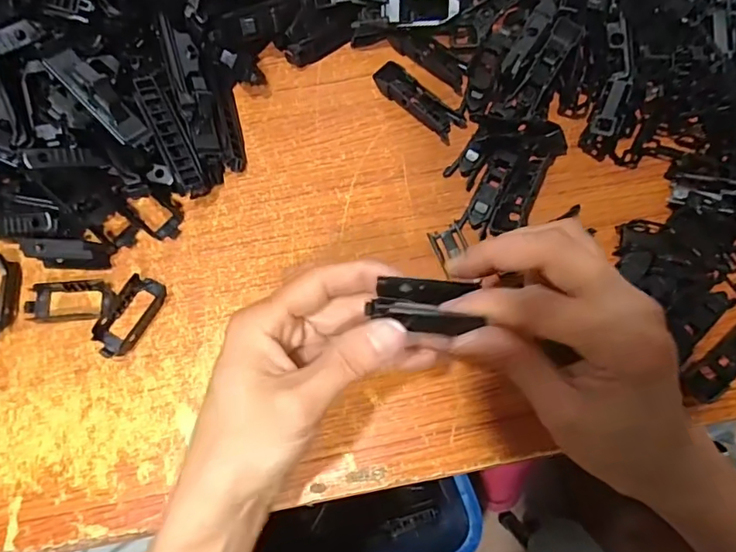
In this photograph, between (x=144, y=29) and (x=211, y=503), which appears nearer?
(x=211, y=503)

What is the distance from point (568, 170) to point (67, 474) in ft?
1.161

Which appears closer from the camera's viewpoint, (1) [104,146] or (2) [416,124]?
(1) [104,146]

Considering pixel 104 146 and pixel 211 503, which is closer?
pixel 211 503

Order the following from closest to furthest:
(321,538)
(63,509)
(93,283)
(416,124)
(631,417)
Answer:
(631,417)
(63,509)
(93,283)
(416,124)
(321,538)

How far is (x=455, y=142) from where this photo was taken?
0.350m

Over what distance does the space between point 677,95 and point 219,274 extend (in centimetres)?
30.5

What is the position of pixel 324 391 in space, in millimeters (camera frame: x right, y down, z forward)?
(-17, 46, 205)

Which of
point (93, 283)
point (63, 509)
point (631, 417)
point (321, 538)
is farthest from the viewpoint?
point (321, 538)

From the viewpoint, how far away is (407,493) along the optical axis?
69.8 cm

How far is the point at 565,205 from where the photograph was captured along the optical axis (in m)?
0.330

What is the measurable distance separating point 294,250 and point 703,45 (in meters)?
0.287

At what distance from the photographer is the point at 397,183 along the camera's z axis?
1.122 ft

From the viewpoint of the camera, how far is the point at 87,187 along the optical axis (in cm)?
31.6

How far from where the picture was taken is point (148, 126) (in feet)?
1.025

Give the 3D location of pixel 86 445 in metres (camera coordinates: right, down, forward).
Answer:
(-0.160, 0.096, 0.295)

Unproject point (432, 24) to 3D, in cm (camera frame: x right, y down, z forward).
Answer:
(4.2, -16.4, 33.8)

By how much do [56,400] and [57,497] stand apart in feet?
0.175

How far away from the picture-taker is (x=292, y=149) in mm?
350

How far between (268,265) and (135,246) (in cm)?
8.6

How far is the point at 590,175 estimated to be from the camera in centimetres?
33.9

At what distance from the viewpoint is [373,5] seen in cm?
34.6

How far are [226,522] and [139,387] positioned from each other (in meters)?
0.123
